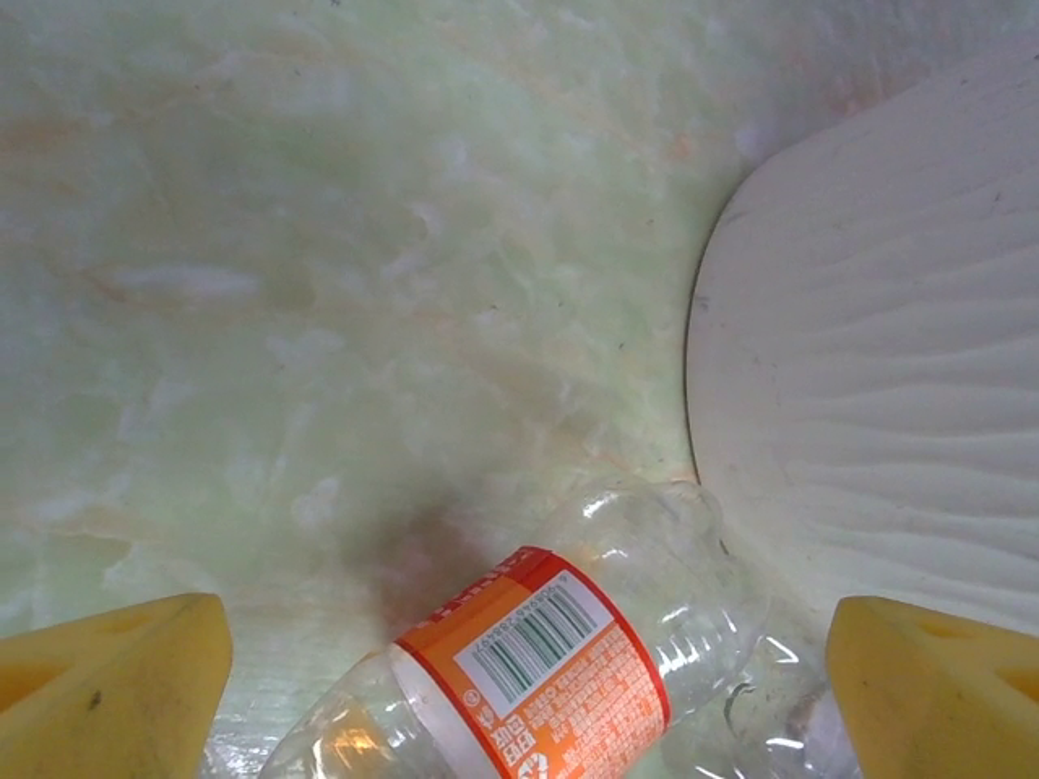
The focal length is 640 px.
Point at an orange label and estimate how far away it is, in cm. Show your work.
Pixel: (554, 682)
Endpoints: (475, 734), (623, 617)
Size in pixels = sqrt((623 - 475)^2 + (734 - 617)^2) = 189 px
Physical size ≈ 4.0 cm
Depth = focal length * physical size / size in pixels = 640 * 4.0 / 189 = 13.5 cm
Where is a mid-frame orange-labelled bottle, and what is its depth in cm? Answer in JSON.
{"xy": [601, 633], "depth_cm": 13.9}
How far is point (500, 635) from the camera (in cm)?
13.7
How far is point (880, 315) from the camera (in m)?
0.170
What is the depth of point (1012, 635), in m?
0.076
